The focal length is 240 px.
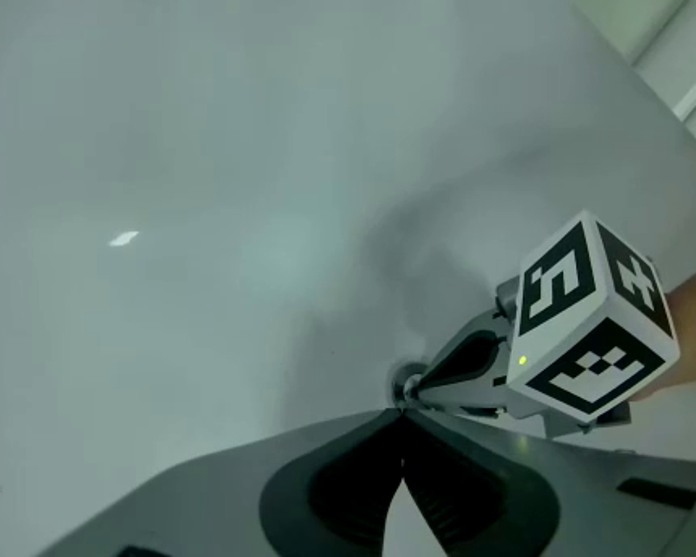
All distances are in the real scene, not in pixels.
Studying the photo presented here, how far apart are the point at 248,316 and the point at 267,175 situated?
4.71 inches

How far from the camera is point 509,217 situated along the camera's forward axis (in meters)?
0.229

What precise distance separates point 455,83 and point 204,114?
0.234 m

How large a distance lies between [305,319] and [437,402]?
0.132 m

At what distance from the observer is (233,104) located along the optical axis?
0.613 feet

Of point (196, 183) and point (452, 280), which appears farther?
point (452, 280)

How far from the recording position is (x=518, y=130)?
0.197 m

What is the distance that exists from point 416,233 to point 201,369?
24.1 cm

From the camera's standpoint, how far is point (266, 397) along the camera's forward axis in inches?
8.44

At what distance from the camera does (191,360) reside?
0.204 meters

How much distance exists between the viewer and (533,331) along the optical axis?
0.089m

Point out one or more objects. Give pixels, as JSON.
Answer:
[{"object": "drain stopper", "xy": [405, 386]}]

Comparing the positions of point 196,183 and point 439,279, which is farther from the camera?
point 439,279

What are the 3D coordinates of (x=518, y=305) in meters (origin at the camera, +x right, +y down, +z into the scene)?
(0.091, 0.014, 0.111)

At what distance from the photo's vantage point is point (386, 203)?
23.0cm

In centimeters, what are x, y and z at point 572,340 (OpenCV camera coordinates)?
(8.4, 2.4, 6.7)

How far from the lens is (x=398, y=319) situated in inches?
9.34
